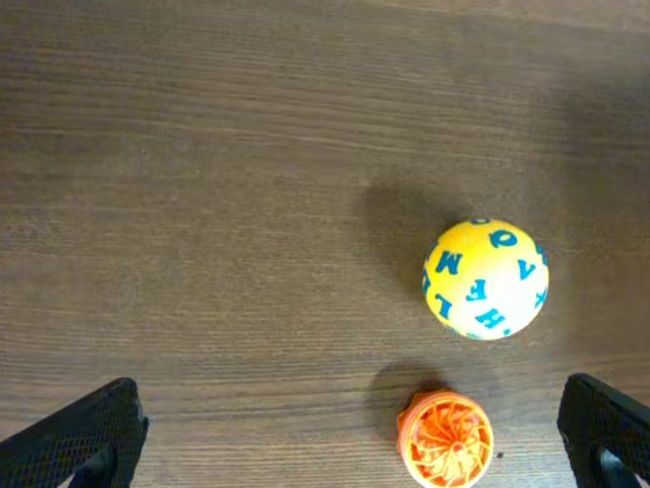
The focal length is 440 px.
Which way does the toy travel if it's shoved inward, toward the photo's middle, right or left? left
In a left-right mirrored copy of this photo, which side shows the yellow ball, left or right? left
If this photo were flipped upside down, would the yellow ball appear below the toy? yes
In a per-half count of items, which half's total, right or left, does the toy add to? right
